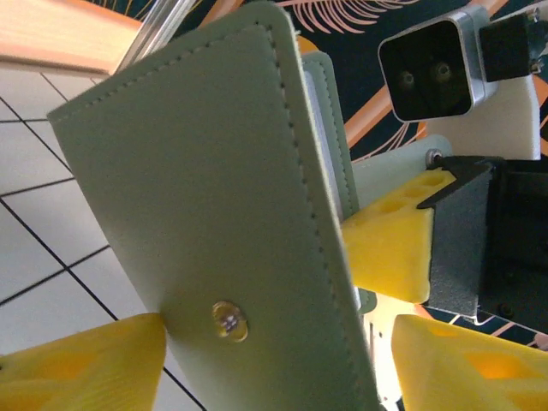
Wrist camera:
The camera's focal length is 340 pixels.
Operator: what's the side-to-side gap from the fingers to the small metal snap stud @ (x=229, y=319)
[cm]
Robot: left by 1.1 cm
